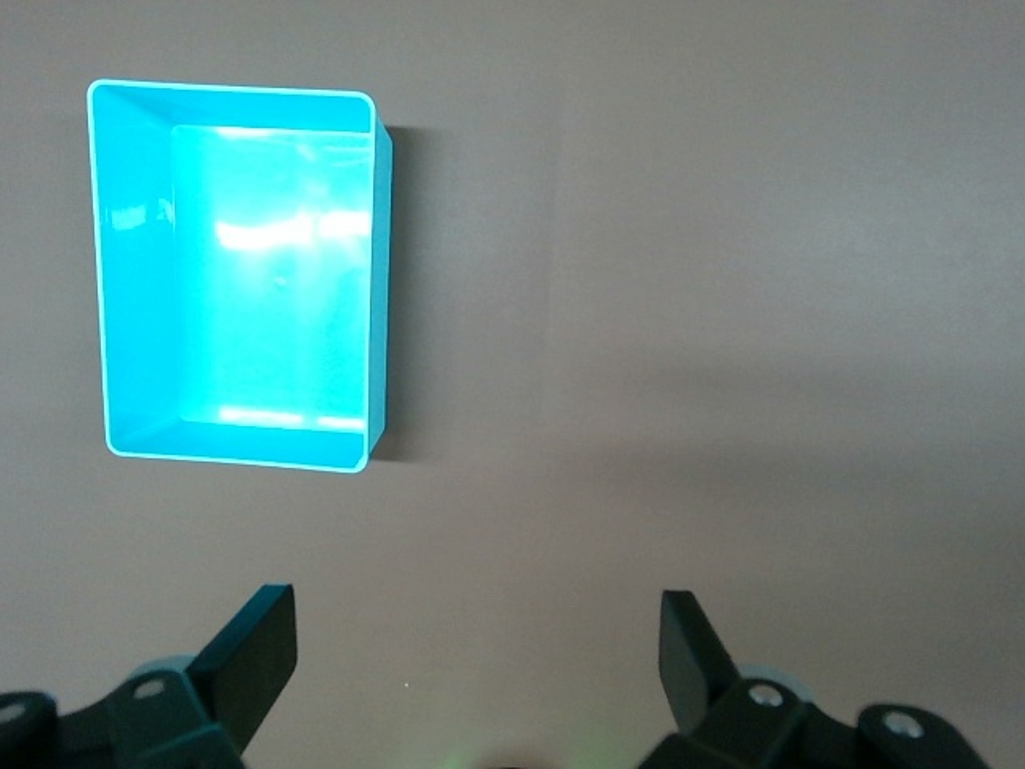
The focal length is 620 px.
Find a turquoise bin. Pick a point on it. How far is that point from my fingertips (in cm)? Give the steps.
Where the fingertips would meet: pixel (478, 626), depth ≈ 16.4 cm
Turquoise bin: pixel (244, 199), depth ≈ 61.7 cm
Forward = object depth - fingertip depth = 61.7 - 16.4 = 45.3 cm
Right of the fingertips ≈ -26.3 cm
Down from the fingertips ≈ -25.4 cm
Distance = √(forward² + right² + down²) = √(45.3² + (-26.3)² + (-25.4)²) = 58.2 cm
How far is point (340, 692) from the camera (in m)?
0.707
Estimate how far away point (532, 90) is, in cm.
58.8
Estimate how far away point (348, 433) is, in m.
0.650
